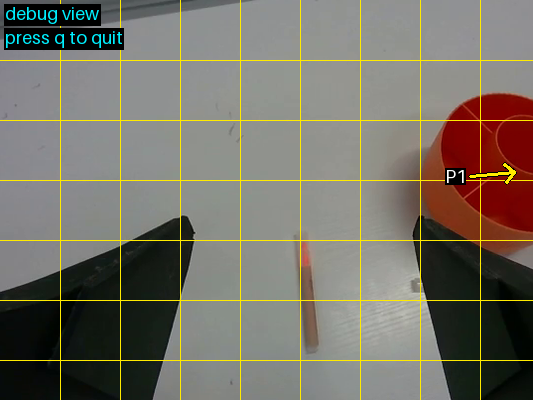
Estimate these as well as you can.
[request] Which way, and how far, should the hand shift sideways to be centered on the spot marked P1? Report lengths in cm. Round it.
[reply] right: 17 cm
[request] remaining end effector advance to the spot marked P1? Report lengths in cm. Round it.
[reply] about 13 cm
